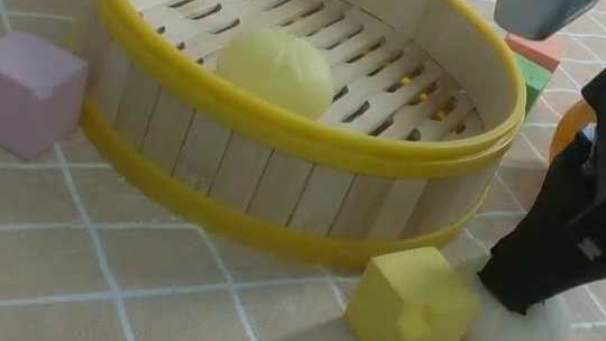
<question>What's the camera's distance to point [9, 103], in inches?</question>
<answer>Around 16.2 inches.</answer>
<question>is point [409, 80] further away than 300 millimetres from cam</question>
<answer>Yes</answer>
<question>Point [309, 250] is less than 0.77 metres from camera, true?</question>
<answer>Yes</answer>
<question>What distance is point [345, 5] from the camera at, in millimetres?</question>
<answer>Maybe 592 millimetres.</answer>
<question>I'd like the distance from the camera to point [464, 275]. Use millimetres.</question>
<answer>Maybe 413 millimetres.</answer>
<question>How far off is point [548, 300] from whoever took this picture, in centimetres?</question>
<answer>Close to 41.4 centimetres.</answer>
